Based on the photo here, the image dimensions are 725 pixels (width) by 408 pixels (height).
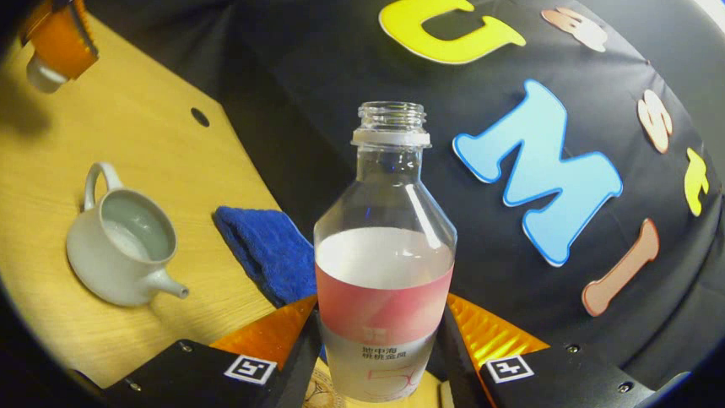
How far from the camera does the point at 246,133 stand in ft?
1.963

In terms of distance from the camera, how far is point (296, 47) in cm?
53.9

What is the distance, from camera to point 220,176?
0.433 metres

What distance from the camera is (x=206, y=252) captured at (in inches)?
10.42

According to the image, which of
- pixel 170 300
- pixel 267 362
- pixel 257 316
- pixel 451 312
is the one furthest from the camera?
pixel 257 316

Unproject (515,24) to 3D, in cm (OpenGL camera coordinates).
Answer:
(40.4, 53.6, -47.6)

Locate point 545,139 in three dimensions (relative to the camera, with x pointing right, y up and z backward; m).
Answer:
(0.376, 0.142, -0.446)

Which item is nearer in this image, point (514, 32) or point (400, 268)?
point (400, 268)

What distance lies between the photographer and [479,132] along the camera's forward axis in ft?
1.546

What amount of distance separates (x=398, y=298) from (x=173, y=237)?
150 millimetres

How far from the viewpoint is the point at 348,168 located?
1.732 feet

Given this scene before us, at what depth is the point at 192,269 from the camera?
0.224 m

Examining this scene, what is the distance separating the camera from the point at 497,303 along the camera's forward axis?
459 mm

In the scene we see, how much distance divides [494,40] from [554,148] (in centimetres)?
32.3

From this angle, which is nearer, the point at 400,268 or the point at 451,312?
the point at 400,268

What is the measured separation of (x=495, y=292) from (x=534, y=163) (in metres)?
0.301

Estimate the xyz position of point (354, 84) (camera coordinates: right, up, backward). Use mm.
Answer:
(-20, 290, -530)

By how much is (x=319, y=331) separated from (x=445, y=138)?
0.461 meters

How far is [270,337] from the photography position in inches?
3.59

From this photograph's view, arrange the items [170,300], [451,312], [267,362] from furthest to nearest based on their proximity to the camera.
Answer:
[170,300]
[451,312]
[267,362]

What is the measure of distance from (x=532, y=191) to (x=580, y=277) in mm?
258

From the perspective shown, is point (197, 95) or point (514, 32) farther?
point (197, 95)

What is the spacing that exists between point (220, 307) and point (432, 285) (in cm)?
22.1
